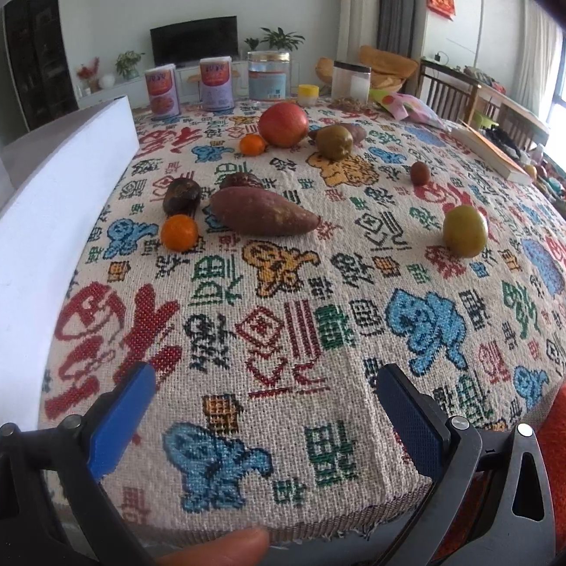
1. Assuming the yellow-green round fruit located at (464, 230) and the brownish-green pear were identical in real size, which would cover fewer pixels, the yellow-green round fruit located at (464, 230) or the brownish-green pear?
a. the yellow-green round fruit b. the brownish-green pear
b
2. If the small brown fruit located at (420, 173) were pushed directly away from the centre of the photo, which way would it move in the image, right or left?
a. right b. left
a
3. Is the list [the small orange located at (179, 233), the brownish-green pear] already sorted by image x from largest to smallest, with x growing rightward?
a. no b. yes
a
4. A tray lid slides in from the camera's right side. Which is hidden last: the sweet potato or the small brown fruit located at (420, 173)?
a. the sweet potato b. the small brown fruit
a
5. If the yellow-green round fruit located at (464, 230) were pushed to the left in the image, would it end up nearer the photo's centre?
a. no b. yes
b
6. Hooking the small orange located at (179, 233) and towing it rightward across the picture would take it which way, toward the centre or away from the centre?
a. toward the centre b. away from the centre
a
